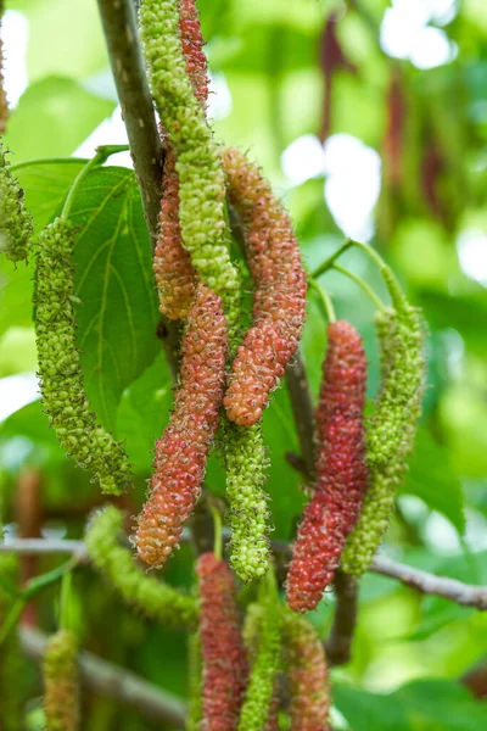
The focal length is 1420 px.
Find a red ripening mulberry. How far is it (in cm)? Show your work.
Position in the image: (332, 469)
Endpoints: (311, 608), (352, 328)
Apparent size = √((352 - 311)² + (608 - 328)²) = 283 px
Physical size ≈ 7.9 cm
Depth = focal length × physical size / apparent size = 1420 × 7.9 / 283 = 39.6 cm
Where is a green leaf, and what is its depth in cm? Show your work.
Position in the image: (113, 286)
Endpoints: (108, 167), (113, 428)
Apparent size = √((113 - 108)² + (428 - 167)²) = 261 px
Physical size ≈ 8.0 cm
Depth = focal length × physical size / apparent size = 1420 × 8.0 / 261 = 43.5 cm
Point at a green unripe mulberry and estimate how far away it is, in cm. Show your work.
Position in the image: (388, 429)
Endpoints: (362, 573), (403, 297)
Apparent size = √((403 - 362)² + (573 - 297)²) = 279 px
Physical size ≈ 7.8 cm
Depth = focal length × physical size / apparent size = 1420 × 7.8 / 279 = 39.7 cm
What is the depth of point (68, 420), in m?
0.354
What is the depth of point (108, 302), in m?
0.435
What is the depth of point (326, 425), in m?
0.404
